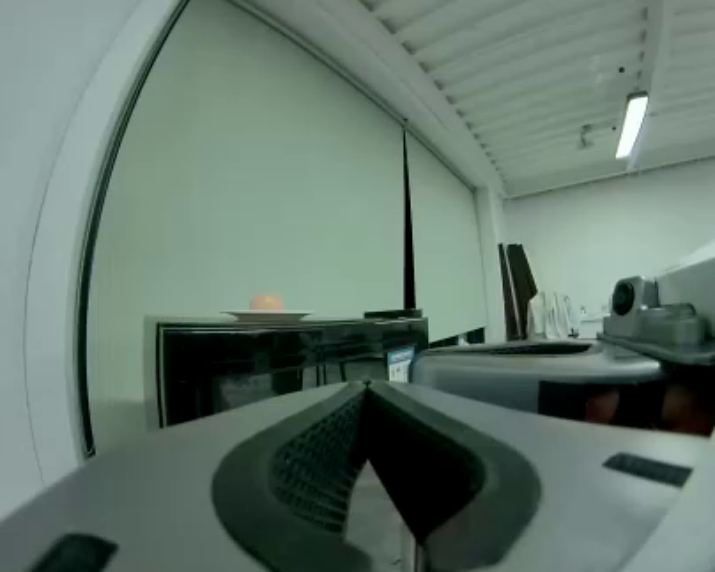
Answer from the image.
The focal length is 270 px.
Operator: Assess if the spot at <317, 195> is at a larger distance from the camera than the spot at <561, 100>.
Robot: no
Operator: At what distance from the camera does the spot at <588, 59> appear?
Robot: approx. 1.32 m
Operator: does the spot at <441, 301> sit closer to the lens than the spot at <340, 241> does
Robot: no
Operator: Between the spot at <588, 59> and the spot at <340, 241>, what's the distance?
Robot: approx. 2.62 m
